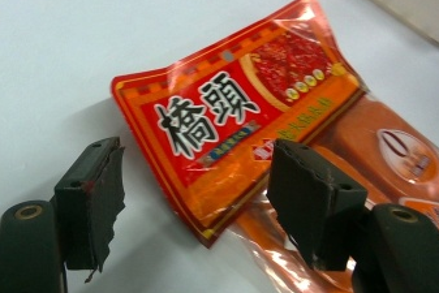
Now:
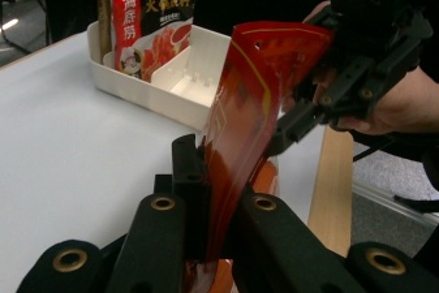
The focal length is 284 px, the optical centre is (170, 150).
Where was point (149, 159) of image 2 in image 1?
[368, 50]
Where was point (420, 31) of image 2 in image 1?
moved
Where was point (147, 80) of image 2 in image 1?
out of view
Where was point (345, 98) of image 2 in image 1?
moved
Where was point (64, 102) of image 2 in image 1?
out of view
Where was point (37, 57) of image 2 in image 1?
out of view
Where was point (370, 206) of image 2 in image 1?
out of view
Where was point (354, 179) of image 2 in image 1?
out of view
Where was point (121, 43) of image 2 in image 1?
out of view
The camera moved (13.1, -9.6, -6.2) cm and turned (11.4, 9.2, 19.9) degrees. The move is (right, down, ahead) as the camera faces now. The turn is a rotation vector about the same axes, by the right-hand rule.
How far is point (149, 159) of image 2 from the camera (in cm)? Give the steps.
Match in image 1: (368, 50)
Lens distortion: small
With the camera's turn undone = (368, 50) rotated by (-11.4, -9.2, -19.9) degrees = (268, 70)
Shift in x = 268 - 149 = 119 px
Pixels from centre = 268 - 170 = 98 px
Depth = (focal length * move right - pixels from centre * move ahead) / shift = (284 * 13.1 - 98 * (-6.2)) / 119 = (3720.4 - (-607.6)) / 119 = 4328 / 119 = 36.4 cm
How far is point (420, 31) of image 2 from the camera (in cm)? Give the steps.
Match in image 1: it moved, so can't triangulate
Depth by eye: about 18.6 cm
